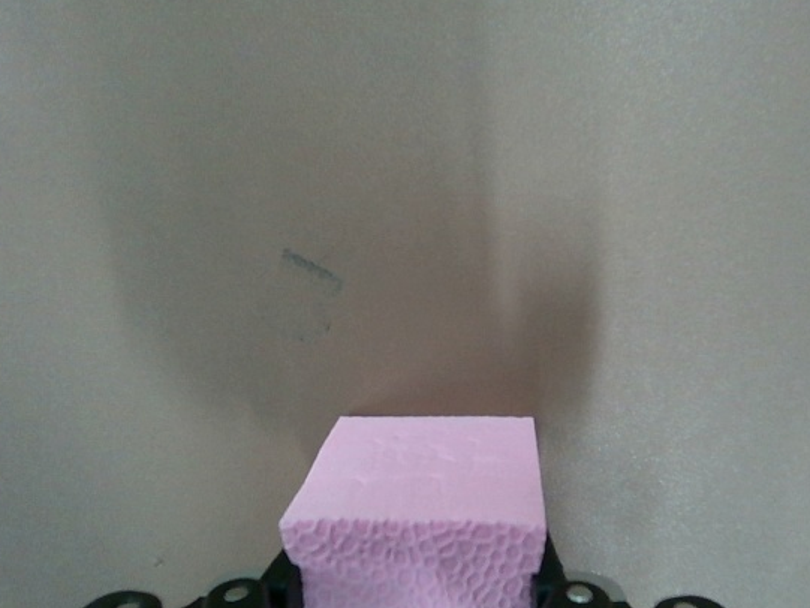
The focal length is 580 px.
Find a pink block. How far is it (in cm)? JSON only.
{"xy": [415, 524], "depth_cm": 11.8}
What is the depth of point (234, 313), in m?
0.176
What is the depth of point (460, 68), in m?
0.154
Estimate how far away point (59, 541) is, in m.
0.202
